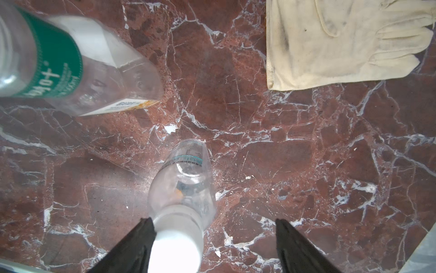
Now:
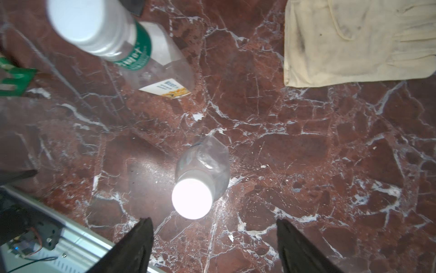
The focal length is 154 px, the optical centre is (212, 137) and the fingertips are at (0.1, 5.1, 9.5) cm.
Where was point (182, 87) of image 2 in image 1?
[145, 100]
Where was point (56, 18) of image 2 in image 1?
out of view
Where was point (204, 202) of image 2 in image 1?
out of view
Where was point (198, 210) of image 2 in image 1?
out of view
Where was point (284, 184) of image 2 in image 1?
[270, 193]
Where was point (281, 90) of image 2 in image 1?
[263, 94]
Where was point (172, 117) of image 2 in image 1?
[139, 131]
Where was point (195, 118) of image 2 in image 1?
[168, 131]
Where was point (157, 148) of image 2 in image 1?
[124, 168]
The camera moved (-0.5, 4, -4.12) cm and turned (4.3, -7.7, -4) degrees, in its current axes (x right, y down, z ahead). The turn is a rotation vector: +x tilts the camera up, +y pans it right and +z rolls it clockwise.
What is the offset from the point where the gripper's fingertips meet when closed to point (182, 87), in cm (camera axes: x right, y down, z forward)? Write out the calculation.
Same point in image 1: (145, 100)
Lens distortion: small
Corrected for the turn = (145, 100) rotated by (-4.3, 7.7, 4) degrees = (171, 110)
Shift in y = 110 - 87 = 23 px
Pixels from centre = 110 - 137 = -27 px
Depth = (focal length × move down - pixels from centre × move ahead) / shift = (154 × 4 - (-27) × (-4.12)) / 23 = (616 - 111.24) / 23 = 504.76 / 23 = 21.9 cm
Right of the camera ≈ -4.3 cm
Down from the camera ≈ -6.8 cm
Offset = (right, down, depth) - fingertips = (-4.3, -6.8, 21.9) - (0.1, 5.1, 9.5) = (-4.4, -11.9, 12.4) cm
Between the fingers? no
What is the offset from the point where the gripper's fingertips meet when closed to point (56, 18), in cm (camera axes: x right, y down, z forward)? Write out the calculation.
Same point in image 1: out of view, so can't triangulate
Estimated depth ≈ 9.6 cm
Right of the camera ≈ -9.8 cm
Down from the camera ≈ -7.0 cm
Offset = (right, down, depth) - fingertips = (-9.8, -7.0, 9.6) - (0.1, 5.1, 9.5) = (-9.9, -12.1, 0.1) cm
Between the fingers? no
